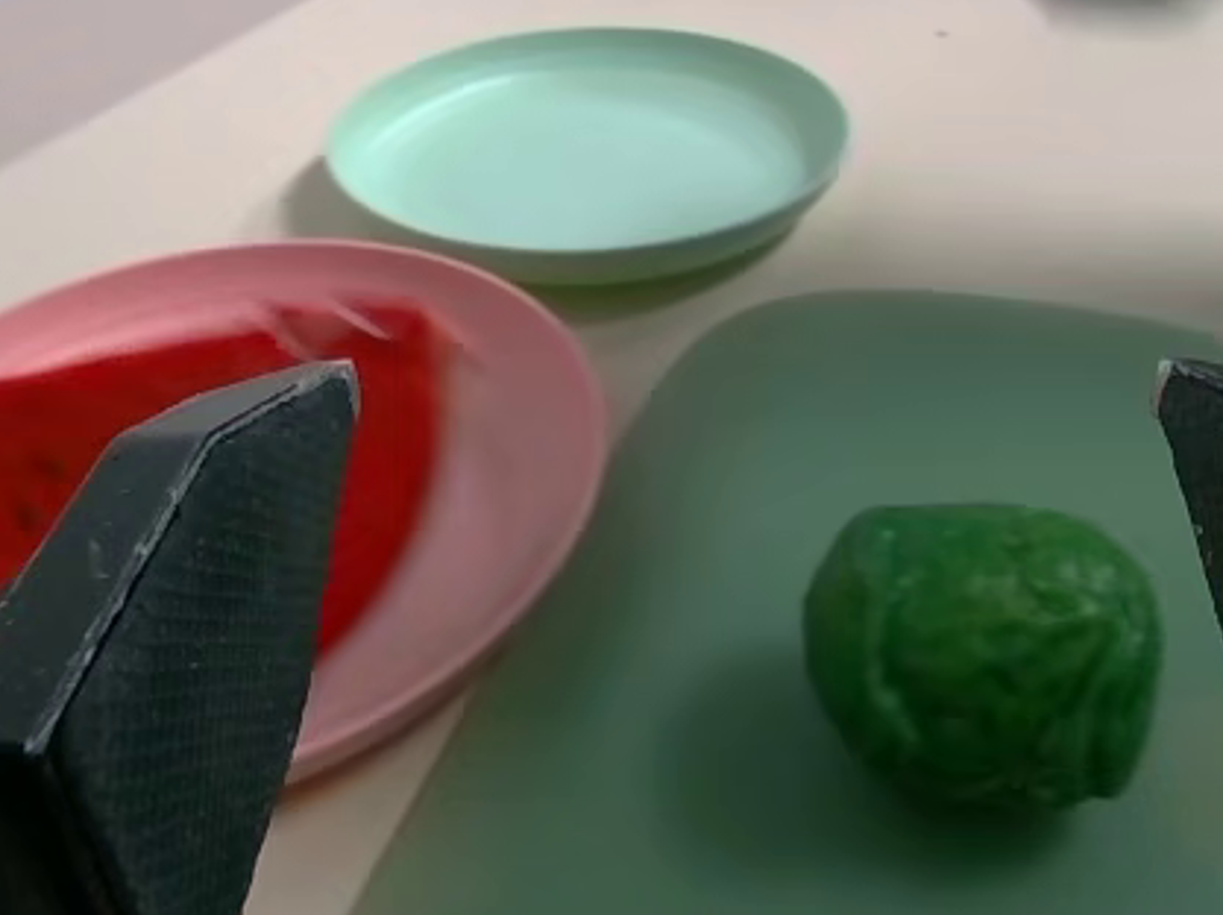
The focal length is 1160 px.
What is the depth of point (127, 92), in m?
0.543
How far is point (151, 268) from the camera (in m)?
0.365
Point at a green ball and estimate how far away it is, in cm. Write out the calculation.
Position in the image: (986, 640)
Edges: (808, 656), (1159, 656)
Size in pixels = 1159 - 808 = 351 px
Real size ~ 5.8 cm
Distance from the camera = focal length * real size / size in pixels = 1160 * 5.8 / 351 = 19.2 cm
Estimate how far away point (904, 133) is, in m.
0.448
